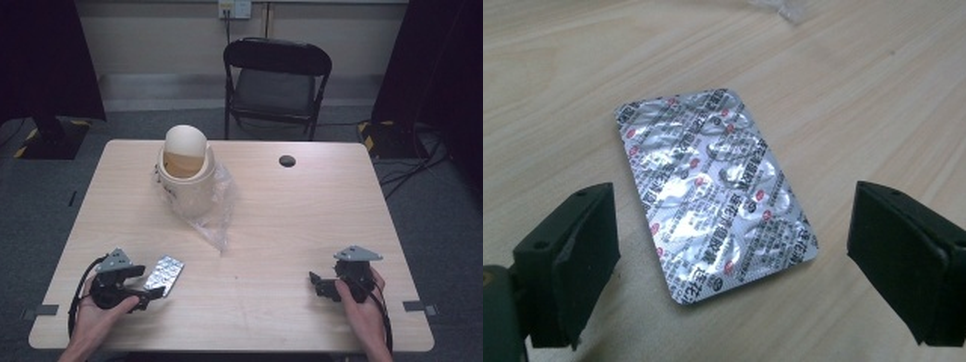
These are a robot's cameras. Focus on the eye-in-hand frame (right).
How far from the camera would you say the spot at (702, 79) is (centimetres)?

Around 16.6 centimetres.

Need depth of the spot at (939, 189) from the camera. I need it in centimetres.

Around 16.2 centimetres.

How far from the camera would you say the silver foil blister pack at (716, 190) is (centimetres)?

Around 12.1 centimetres.

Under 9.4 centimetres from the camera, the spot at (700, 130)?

No.

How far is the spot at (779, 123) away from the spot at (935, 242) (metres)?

Around 0.101 metres.

